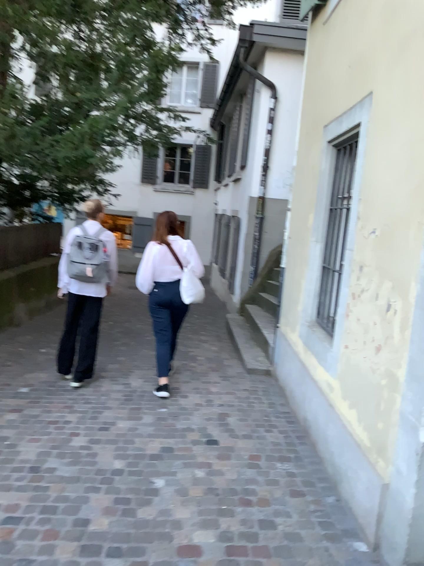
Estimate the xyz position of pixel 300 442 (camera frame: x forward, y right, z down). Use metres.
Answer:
(3.29, 0.62, 1.16)

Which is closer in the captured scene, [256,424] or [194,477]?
[194,477]

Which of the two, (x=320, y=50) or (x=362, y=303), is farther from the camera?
(x=320, y=50)

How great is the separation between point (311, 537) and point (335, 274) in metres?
1.63

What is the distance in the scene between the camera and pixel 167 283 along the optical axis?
422 centimetres

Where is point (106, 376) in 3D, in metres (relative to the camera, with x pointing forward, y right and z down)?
(4.58, -1.03, 0.96)

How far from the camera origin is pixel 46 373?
4.56 m

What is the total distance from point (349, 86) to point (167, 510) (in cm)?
276

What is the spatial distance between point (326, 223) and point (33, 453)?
2596 mm

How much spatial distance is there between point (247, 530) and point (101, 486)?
864mm

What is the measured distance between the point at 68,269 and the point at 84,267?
0.51 ft

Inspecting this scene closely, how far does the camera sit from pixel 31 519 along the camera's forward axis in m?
2.33

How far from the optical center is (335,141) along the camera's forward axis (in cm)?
331

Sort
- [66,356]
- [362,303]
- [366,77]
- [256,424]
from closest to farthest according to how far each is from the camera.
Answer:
[362,303] < [366,77] < [256,424] < [66,356]

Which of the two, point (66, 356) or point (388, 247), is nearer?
point (388, 247)

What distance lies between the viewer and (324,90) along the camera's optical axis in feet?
12.3

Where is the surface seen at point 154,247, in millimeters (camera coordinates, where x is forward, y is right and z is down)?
(4215, -507, -261)

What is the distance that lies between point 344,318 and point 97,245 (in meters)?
2.39

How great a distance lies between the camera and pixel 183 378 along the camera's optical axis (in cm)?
466

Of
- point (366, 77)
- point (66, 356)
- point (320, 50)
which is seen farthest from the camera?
point (66, 356)

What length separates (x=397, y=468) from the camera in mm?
1956

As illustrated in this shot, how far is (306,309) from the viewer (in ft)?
12.6

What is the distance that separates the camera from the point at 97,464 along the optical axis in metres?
2.88
